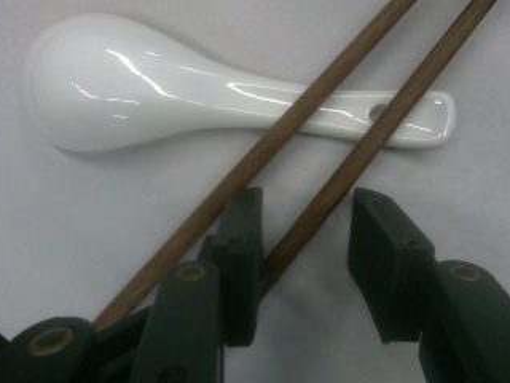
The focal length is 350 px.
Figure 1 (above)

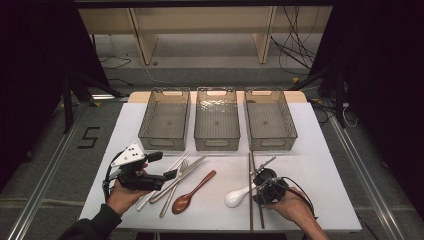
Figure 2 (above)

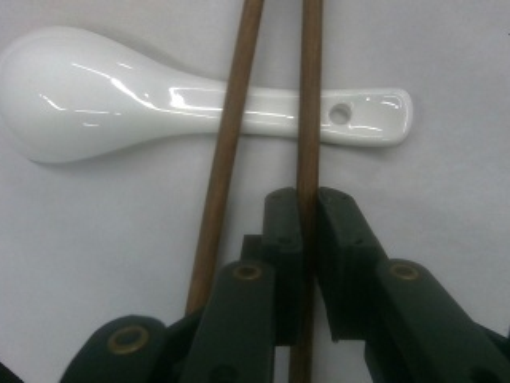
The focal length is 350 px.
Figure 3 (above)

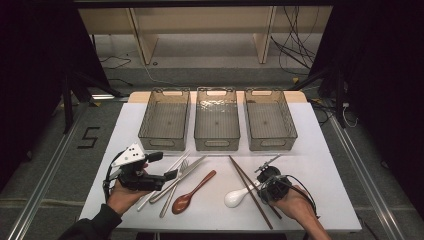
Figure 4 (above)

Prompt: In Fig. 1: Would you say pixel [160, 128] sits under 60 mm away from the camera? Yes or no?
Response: no

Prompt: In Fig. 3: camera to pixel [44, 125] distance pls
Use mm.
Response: The camera sees pixel [44, 125] at a depth of 114 mm.

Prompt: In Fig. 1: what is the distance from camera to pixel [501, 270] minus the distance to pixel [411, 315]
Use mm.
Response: Pixel [501, 270] is more remote from the camera than pixel [411, 315] by 40 mm.

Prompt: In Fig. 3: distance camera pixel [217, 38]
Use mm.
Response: The z-distance from the camera to pixel [217, 38] is 115 mm.

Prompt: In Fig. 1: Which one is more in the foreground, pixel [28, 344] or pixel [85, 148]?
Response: Of the two, pixel [28, 344] and pixel [85, 148], the one nearest the camera is pixel [28, 344].

